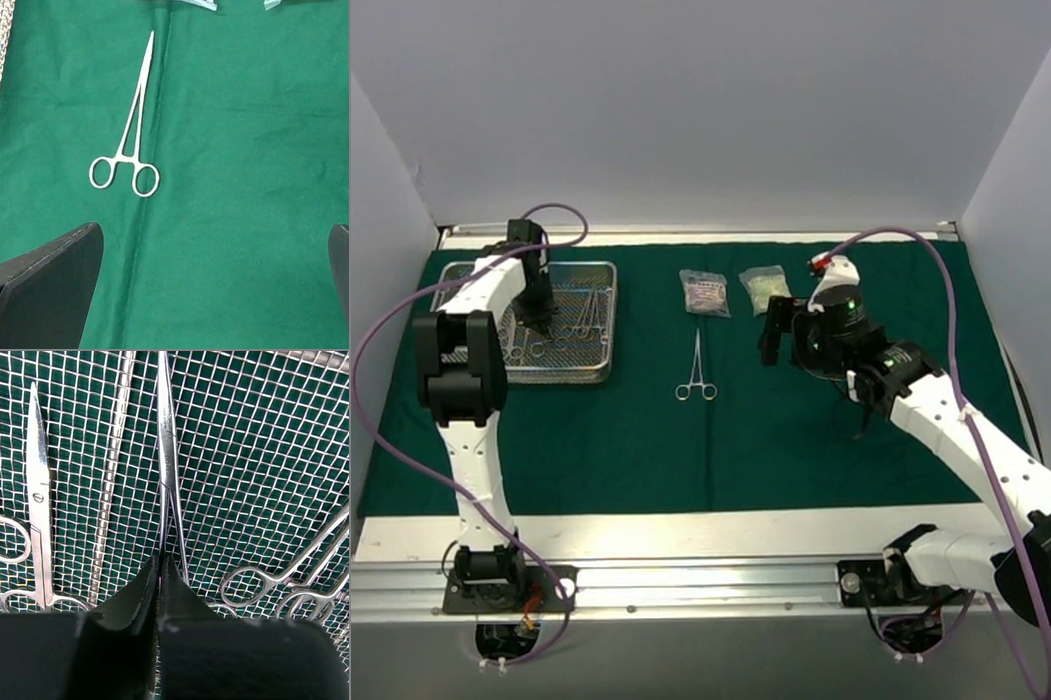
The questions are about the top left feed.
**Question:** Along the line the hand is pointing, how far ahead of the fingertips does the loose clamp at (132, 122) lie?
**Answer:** Close to 19.8 cm.

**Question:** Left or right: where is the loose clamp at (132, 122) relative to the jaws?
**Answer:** Confirmed: left.

